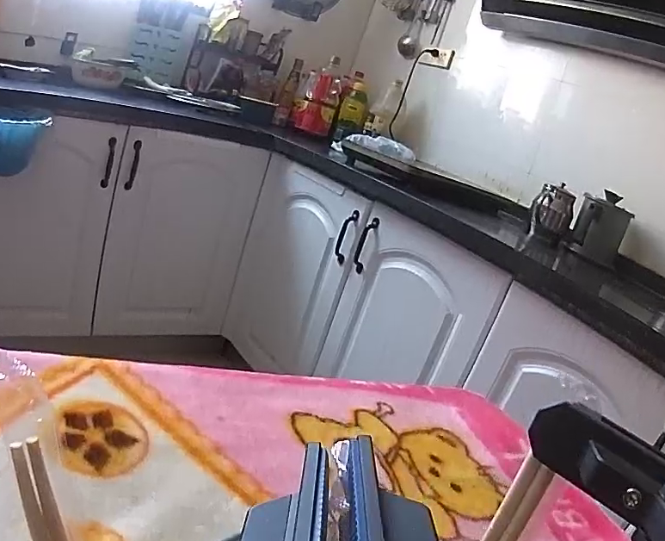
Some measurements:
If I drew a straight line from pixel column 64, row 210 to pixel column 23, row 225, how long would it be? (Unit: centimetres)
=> 10.8 centimetres
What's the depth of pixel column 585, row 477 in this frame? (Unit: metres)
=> 0.120 metres
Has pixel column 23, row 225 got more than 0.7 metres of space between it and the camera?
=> yes
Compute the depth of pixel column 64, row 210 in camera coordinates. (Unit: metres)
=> 1.175 metres
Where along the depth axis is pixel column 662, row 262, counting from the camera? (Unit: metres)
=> 1.122 metres
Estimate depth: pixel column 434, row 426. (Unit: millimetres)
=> 563 millimetres
